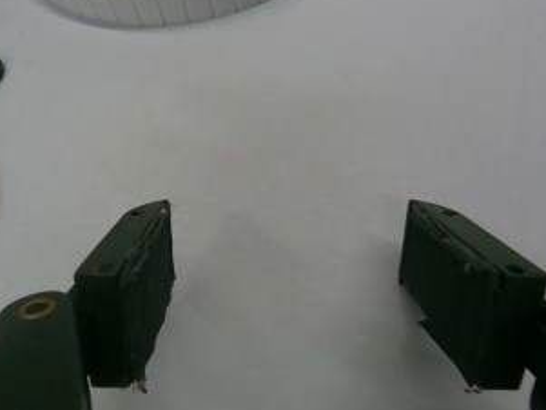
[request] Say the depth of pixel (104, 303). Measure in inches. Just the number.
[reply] 2.4
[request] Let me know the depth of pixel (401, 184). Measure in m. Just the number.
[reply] 0.127
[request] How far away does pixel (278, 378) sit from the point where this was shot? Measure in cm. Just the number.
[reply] 10.3
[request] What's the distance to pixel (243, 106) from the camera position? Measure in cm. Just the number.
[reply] 14.4
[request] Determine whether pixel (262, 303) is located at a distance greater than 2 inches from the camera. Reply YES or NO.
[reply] YES
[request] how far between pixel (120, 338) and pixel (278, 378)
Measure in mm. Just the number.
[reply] 54
